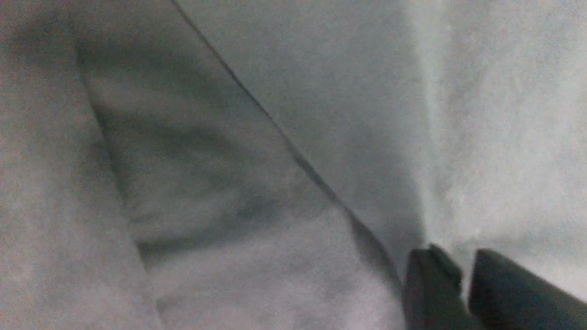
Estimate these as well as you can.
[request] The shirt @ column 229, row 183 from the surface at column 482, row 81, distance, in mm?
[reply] 99 mm
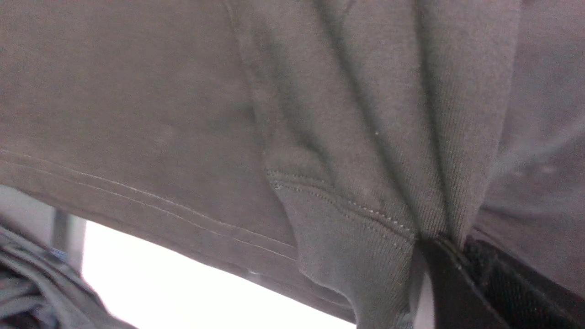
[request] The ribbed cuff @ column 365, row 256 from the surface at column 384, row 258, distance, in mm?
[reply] 8 mm
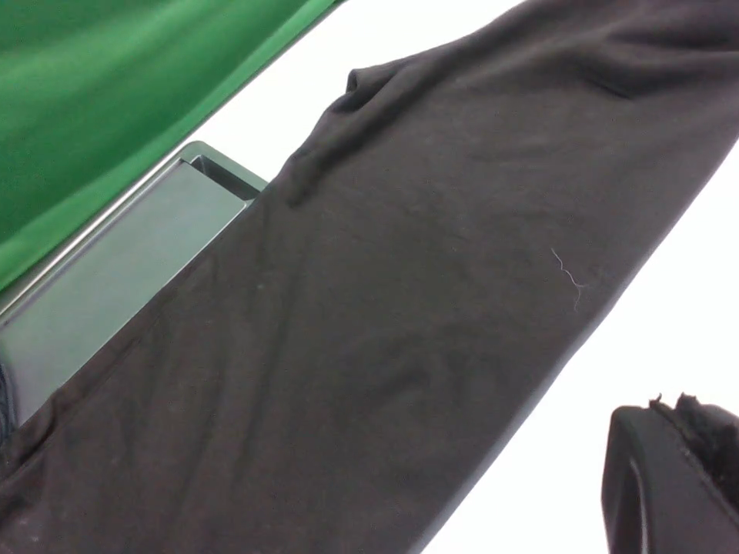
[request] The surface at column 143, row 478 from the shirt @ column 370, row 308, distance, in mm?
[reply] 165 mm
